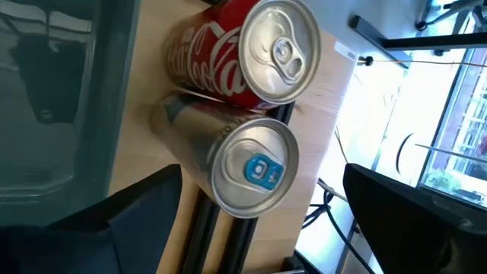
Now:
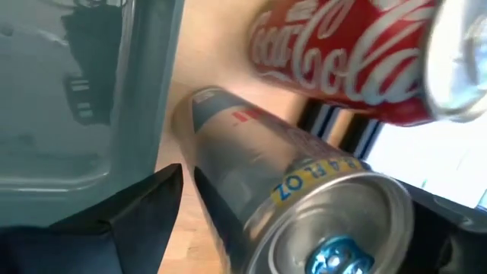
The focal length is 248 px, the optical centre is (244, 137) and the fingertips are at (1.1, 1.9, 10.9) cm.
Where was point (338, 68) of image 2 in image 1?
[207, 74]
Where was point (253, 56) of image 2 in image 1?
[169, 69]
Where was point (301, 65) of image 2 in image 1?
[192, 73]
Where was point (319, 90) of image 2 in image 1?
[206, 90]
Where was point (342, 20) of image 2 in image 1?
[203, 43]
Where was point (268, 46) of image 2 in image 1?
[175, 60]
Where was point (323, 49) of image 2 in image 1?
[198, 62]
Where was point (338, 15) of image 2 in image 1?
[201, 39]
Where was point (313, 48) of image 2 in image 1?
[194, 61]
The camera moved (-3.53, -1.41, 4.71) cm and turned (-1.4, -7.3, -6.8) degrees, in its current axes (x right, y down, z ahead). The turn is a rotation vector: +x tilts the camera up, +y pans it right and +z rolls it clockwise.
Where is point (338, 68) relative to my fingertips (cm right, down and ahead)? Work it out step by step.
In image 1: (207, 74)
Lens distortion: small
Without the rotation = (207, 74) rotated by (1.4, 7.3, 6.8) degrees = (247, 66)
Disparity in x = 247 - 338 = -91 px
Pixels from centre = 247 - 244 = 3 px
Depth = (focal length · move right - pixels from centre · move ahead) / disparity = (248 · (-3.53) - 3 · 4.71) / (-91) = (-875.44 - 14.13) / (-91) = -889.57 / (-91) = 9.8 cm
Right of the camera = (x - centre x) · depth / focal length = (338 - 244) · 9.8 / 248 = 3.7 cm
Down from the camera = (y - centre y) · depth / focal length = (68 - 137) · 9.8 / 248 = -2.7 cm
From the fingertips = (right, down, depth) - fingertips = (3.7, -2.7, 9.8) - (1.1, 1.9, 10.9) = (2.6, -4.6, -1.1) cm
Between the fingers? no
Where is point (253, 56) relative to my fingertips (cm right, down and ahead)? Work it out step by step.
In image 1: (169, 69)
Lens distortion: small
Without the rotation = (169, 69) rotated by (1.4, 7.3, 6.8) degrees = (211, 58)
Disparity in x = 211 - 253 = -42 px
Pixels from centre = 211 - 244 = -33 px
Depth = (focal length · move right - pixels from centre · move ahead) / disparity = (248 · (-3.53) - (-33) · 4.71) / (-42) = (-875.44 - (-155.43)) / (-42) = -720.01 / (-42) = 17.1 cm
Right of the camera = (x - centre x) · depth / focal length = (253 - 244) · 17.1 / 248 = 0.6 cm
Down from the camera = (y - centre y) · depth / focal length = (56 - 137) · 17.1 / 248 = -5.6 cm
From the fingertips = (right, down, depth) - fingertips = (0.6, -5.6, 17.1) - (1.1, 1.9, 10.9) = (-0.5, -7.5, 6.2) cm
Between the fingers? no
